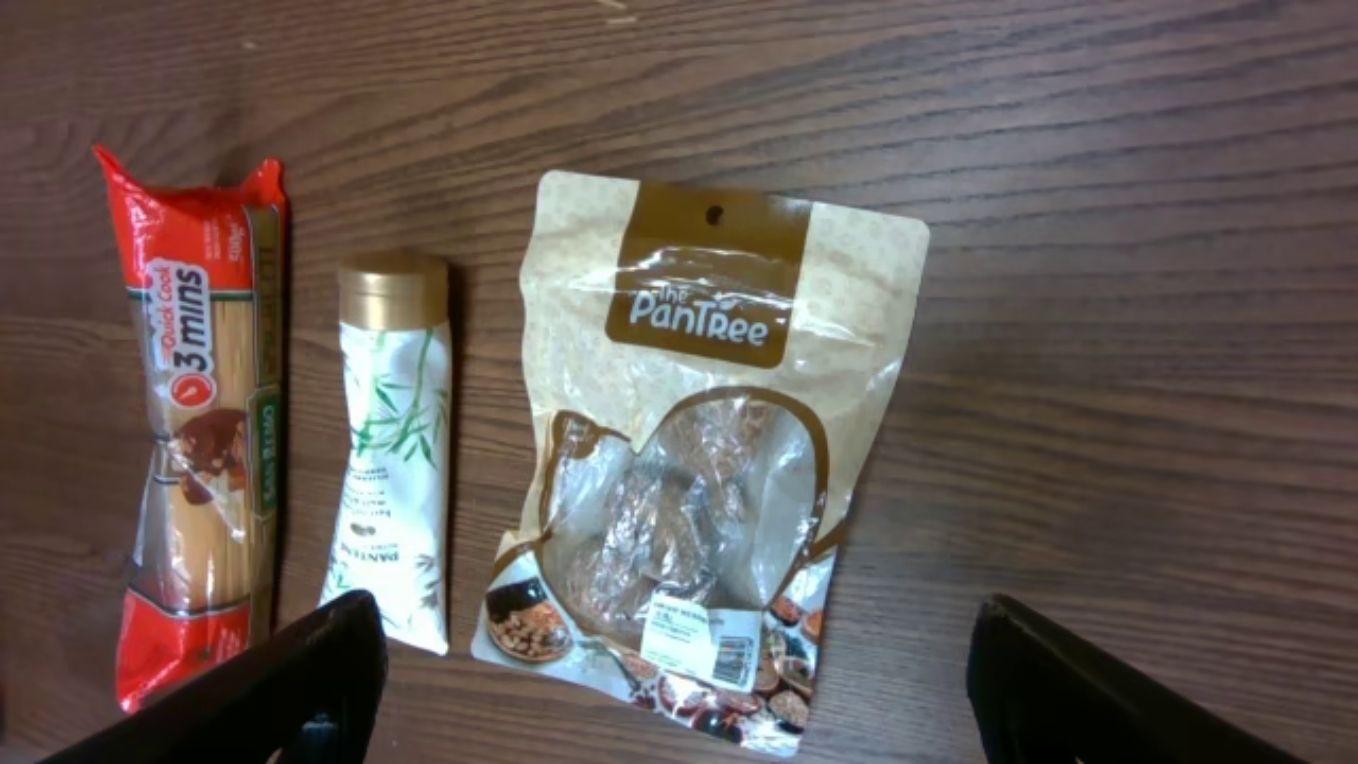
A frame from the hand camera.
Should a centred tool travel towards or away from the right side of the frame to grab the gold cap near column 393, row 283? away from
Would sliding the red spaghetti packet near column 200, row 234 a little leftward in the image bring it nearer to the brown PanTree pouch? no
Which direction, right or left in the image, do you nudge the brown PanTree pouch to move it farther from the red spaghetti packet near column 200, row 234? right
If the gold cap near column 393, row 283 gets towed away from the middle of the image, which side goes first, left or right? left
